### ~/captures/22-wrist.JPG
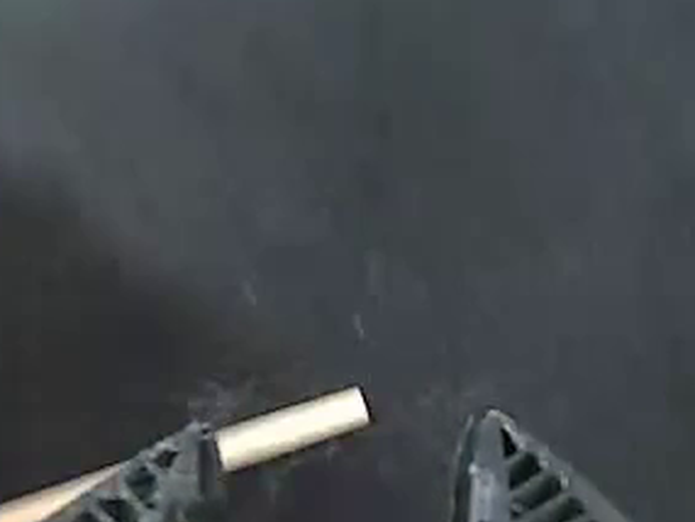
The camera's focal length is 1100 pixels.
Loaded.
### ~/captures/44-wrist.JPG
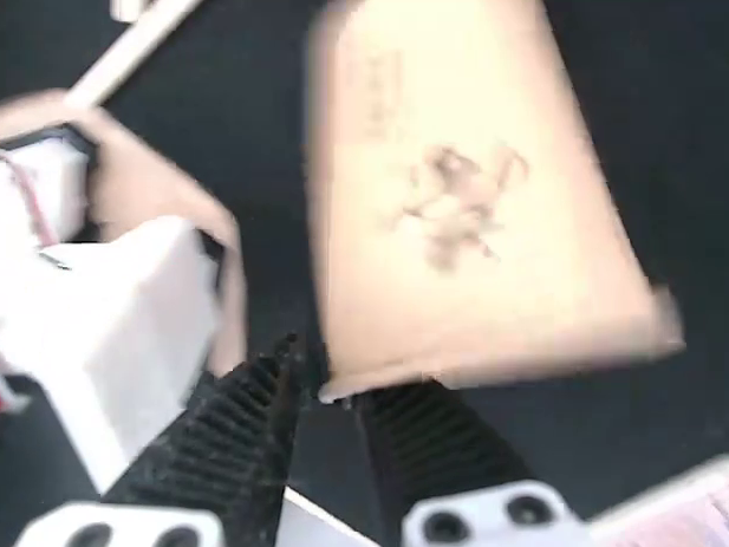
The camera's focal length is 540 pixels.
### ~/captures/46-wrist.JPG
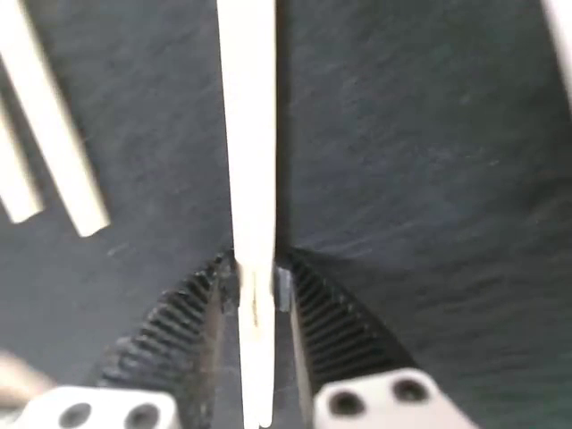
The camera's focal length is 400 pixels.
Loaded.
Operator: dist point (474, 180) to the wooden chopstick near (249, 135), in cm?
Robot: The direct distance between point (474, 180) and the wooden chopstick near (249, 135) works out to 5.9 cm.
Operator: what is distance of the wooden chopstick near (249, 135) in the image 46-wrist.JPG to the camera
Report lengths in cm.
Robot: The camera is separated from the wooden chopstick near (249, 135) in the image 46-wrist.JPG by 10.2 cm.
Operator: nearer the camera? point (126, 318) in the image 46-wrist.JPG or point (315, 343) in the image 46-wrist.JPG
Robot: Measured from the camera, the closer of point (126, 318) in the image 46-wrist.JPG and point (315, 343) in the image 46-wrist.JPG is point (315, 343) in the image 46-wrist.JPG.
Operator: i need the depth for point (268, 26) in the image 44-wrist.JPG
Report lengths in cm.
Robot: The range from the camera to point (268, 26) in the image 44-wrist.JPG is 16.3 cm.
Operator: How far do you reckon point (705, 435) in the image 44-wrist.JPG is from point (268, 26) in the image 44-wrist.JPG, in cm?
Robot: The estimated distance from point (268, 26) in the image 44-wrist.JPG to point (705, 435) in the image 44-wrist.JPG is 24.3 cm.
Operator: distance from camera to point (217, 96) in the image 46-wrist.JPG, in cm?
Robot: The camera depth at point (217, 96) in the image 46-wrist.JPG is 10.1 cm.
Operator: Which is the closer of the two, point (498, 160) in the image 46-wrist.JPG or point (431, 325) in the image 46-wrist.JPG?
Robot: Measured from the camera, the closer of point (498, 160) in the image 46-wrist.JPG and point (431, 325) in the image 46-wrist.JPG is point (498, 160) in the image 46-wrist.JPG.
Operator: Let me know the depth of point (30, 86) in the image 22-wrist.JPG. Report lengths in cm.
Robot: From the lens, point (30, 86) in the image 22-wrist.JPG is about 30.0 cm away.
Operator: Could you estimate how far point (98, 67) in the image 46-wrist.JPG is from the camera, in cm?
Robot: In camera coordinates, point (98, 67) in the image 46-wrist.JPG has a depth of 10.1 cm.
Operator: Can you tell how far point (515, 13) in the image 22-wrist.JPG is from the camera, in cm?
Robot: Seen from the camera, point (515, 13) in the image 22-wrist.JPG lies at a depth of 28.3 cm.
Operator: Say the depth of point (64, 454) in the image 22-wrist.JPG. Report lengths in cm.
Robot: As far as I can tell, point (64, 454) in the image 22-wrist.JPG is 25.7 cm from the camera.
